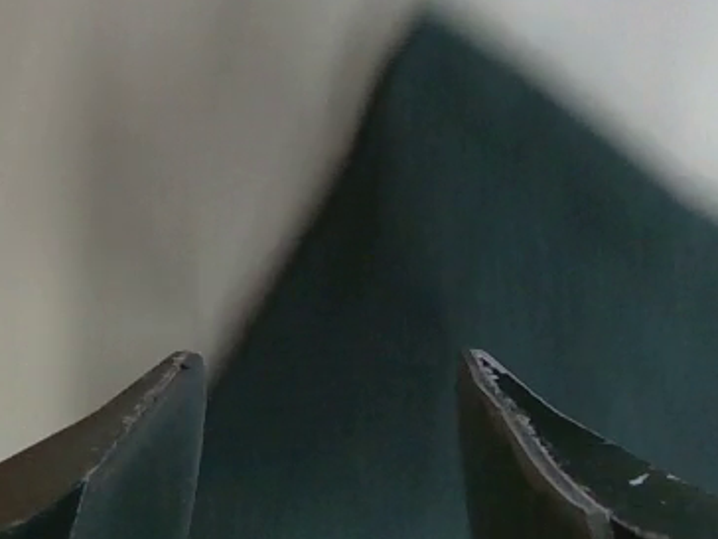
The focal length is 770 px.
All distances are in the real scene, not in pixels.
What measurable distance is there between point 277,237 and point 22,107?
0.06m

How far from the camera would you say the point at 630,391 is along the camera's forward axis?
16.9 cm

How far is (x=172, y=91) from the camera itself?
6.07 inches

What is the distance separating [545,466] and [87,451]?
0.06 meters

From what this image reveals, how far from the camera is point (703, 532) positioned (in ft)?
0.22

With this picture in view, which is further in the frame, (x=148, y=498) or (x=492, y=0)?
(x=492, y=0)

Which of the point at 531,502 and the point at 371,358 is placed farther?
the point at 371,358

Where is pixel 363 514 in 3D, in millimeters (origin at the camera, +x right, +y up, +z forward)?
(1, -53, 166)

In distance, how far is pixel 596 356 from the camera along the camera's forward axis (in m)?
0.17

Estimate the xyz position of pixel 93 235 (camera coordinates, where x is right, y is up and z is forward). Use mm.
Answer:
(-55, 7, 156)

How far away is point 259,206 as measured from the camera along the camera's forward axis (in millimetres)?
158

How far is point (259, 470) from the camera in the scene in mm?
163

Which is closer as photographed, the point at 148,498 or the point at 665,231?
the point at 148,498

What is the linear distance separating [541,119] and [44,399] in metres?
0.12

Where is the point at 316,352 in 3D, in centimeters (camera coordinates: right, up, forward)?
(-0.9, -1.7, 16.2)

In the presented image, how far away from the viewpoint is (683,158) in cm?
16.4

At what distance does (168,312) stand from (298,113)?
4.9 cm

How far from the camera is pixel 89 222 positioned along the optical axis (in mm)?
155

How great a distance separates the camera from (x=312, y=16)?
15.5cm
